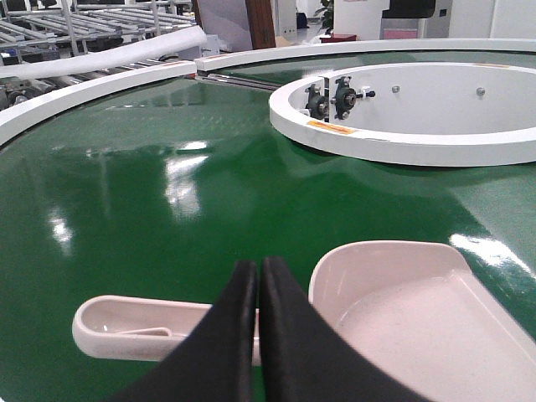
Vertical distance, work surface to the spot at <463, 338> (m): 0.000
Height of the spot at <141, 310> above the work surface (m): 0.067
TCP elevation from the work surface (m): 0.159
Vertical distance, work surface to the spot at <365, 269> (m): 0.029
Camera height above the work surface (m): 0.236
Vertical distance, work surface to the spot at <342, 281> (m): 0.030
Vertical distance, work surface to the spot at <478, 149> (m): 0.029
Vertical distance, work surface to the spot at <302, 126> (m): 0.036
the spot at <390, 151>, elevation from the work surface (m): 0.022
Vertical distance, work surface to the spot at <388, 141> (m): 0.037
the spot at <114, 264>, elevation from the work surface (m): 0.000
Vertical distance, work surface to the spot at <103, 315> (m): 0.068
